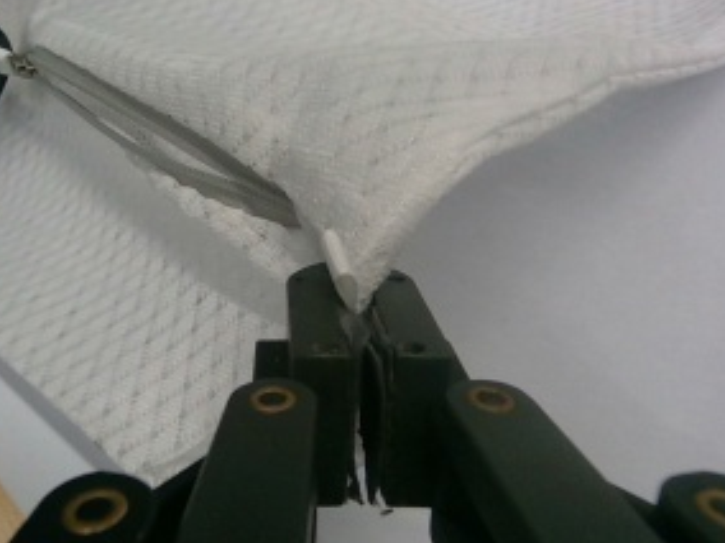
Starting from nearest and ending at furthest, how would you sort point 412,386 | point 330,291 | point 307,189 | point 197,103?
1. point 412,386
2. point 330,291
3. point 307,189
4. point 197,103

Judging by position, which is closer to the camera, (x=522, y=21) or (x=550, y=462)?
(x=550, y=462)

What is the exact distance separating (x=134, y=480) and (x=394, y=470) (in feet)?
0.12

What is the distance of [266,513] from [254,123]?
115 mm

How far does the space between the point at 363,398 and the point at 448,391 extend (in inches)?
0.67

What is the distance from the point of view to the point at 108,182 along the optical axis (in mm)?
181

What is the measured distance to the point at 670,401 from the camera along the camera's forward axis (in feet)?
0.52

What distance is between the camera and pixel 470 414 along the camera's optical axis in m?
0.07

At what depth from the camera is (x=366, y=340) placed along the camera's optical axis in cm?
8.7

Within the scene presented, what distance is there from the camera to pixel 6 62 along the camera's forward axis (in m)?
0.17

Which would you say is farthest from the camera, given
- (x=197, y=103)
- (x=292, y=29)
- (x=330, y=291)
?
(x=292, y=29)

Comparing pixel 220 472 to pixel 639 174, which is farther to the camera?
pixel 639 174

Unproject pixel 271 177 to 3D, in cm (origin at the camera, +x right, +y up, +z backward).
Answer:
(-2.3, 2.4, -13.9)

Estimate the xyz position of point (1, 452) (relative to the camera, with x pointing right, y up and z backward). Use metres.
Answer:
(-0.108, -0.054, -0.153)

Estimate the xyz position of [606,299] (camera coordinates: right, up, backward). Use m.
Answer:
(0.071, -0.008, -0.172)

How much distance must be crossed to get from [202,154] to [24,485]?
11.0 centimetres

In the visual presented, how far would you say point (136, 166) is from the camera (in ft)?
0.57

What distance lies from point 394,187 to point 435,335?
0.04 metres

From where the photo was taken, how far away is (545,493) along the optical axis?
56 mm

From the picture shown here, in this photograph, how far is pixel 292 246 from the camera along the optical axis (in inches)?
5.76

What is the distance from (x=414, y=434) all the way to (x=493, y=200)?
0.410 feet

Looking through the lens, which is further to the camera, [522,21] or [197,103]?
[522,21]

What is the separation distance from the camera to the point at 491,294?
173mm
